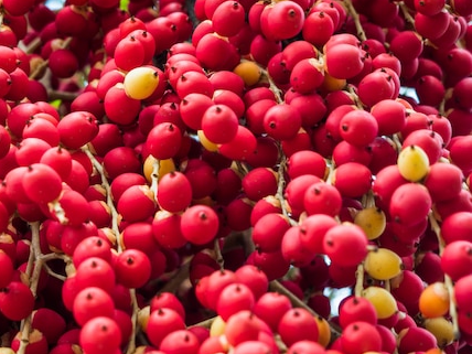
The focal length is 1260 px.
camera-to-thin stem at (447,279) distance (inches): 15.9
